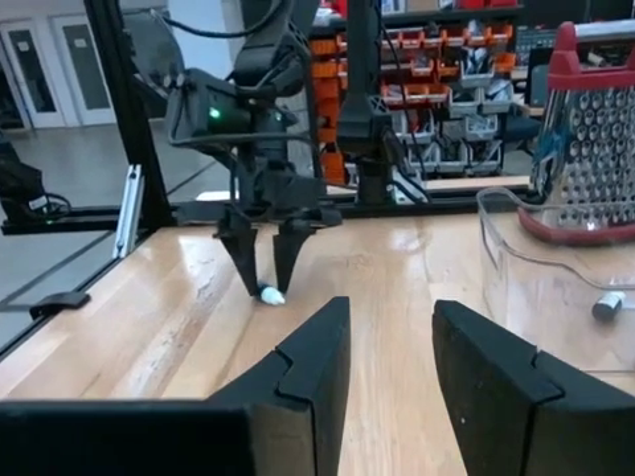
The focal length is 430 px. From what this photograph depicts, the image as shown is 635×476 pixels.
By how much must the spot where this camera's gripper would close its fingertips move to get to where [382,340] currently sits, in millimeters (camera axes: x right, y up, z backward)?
(44, -77, -291)

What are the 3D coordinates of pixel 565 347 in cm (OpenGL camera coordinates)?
(19.5, -8.6, -32.3)

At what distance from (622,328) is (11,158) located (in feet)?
2.85

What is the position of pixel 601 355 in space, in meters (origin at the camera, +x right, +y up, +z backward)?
(0.223, -0.092, -0.319)

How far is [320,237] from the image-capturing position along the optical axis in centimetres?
62.8

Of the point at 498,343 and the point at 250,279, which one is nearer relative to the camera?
the point at 498,343

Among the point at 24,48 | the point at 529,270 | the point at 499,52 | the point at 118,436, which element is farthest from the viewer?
the point at 24,48

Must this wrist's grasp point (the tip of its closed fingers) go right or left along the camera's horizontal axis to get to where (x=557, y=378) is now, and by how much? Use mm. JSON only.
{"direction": "right", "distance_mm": 18}

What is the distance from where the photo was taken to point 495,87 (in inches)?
81.27

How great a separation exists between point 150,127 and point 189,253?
20.8 centimetres

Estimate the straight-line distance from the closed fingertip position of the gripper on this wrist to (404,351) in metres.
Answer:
0.29

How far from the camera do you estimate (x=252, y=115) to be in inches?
17.95

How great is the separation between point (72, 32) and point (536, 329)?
557.3 cm

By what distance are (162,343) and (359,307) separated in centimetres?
20.1

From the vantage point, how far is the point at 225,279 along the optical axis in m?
0.54

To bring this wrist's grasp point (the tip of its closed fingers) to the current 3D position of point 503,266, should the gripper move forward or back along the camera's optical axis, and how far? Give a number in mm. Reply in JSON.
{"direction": "forward", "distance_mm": 210}

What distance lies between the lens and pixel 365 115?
606mm

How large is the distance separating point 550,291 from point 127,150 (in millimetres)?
626

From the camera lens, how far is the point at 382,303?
454mm

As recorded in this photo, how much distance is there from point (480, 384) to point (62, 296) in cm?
56.5

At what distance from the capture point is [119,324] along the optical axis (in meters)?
0.47

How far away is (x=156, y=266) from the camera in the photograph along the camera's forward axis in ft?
1.96

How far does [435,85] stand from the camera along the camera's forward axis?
2.09 m

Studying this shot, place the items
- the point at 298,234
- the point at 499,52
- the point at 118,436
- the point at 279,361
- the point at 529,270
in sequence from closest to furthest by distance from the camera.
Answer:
the point at 118,436 < the point at 279,361 < the point at 529,270 < the point at 298,234 < the point at 499,52

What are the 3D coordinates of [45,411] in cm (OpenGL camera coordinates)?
(-2.3, -1.5, -3.7)

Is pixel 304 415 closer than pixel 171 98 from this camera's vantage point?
Yes

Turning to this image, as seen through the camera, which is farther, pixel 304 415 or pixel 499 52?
pixel 499 52
